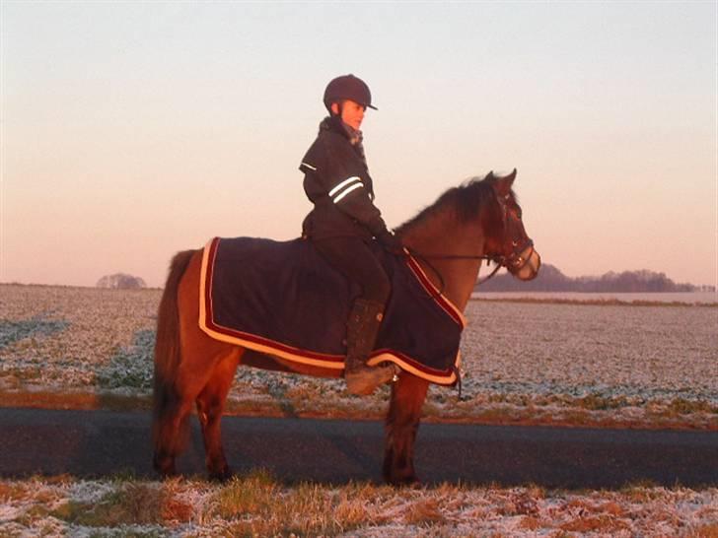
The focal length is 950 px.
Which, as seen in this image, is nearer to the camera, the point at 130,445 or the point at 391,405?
the point at 391,405

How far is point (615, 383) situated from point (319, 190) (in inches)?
632

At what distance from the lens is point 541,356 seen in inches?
1146

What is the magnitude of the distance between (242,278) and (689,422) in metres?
9.59

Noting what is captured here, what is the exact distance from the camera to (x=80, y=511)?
6367mm

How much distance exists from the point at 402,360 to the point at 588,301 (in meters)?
70.8

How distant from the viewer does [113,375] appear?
18.2 meters

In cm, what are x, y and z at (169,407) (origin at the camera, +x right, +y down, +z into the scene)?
(-156, 114, 779)

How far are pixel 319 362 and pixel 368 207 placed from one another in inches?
52.4

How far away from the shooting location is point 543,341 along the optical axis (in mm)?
36219

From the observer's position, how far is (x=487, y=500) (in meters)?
7.06

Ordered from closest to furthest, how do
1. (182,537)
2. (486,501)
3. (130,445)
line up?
1. (182,537)
2. (486,501)
3. (130,445)

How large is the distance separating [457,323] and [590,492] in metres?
1.73

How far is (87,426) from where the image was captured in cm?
1084

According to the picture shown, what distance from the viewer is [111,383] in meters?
17.2

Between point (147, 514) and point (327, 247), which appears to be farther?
point (327, 247)

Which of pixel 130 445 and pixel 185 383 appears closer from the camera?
pixel 185 383

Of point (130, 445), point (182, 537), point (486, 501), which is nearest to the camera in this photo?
point (182, 537)

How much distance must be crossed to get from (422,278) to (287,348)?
1263mm

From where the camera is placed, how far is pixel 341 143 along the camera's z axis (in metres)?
7.59

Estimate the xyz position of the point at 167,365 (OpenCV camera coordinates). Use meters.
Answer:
(-1.59, 0.80, 7.89)

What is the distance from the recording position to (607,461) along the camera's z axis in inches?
395

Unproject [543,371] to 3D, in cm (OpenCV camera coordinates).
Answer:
(470, 262, 2411)
